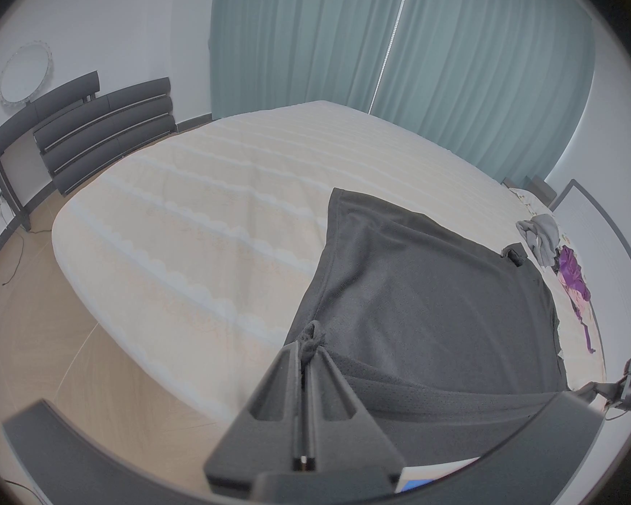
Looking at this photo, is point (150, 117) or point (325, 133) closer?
point (325, 133)

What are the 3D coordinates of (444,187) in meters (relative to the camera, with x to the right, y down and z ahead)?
(0.367, -0.182, 0.455)

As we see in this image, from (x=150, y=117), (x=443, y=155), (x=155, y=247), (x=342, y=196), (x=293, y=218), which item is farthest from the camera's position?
(x=150, y=117)

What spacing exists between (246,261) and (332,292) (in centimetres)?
9.0

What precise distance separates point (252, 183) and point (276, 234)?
109 millimetres

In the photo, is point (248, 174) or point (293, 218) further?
point (248, 174)

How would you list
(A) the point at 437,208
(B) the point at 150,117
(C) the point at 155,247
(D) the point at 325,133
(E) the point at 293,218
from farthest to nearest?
(B) the point at 150,117 > (D) the point at 325,133 > (A) the point at 437,208 > (E) the point at 293,218 > (C) the point at 155,247

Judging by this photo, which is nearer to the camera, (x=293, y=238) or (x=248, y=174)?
(x=293, y=238)

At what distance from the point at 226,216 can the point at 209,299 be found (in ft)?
0.35

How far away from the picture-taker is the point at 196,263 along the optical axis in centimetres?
16.4

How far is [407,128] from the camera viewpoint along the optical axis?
1.23m

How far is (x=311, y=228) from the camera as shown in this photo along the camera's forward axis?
230 millimetres

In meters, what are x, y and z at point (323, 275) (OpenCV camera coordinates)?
(0.008, 0.023, 0.188)

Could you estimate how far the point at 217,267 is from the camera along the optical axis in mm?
168

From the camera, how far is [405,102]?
109.9cm

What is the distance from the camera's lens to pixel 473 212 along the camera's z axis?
1.322ft

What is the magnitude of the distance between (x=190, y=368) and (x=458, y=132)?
185.7 cm

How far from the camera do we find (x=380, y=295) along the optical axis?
18.6cm

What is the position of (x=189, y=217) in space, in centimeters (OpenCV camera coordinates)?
(-15.1, -4.2, 19.6)

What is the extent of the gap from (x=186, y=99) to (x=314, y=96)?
1.26 meters

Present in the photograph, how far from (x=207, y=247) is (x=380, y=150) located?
536 mm

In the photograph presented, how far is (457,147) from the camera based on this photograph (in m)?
1.17

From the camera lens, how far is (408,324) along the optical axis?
0.548 ft
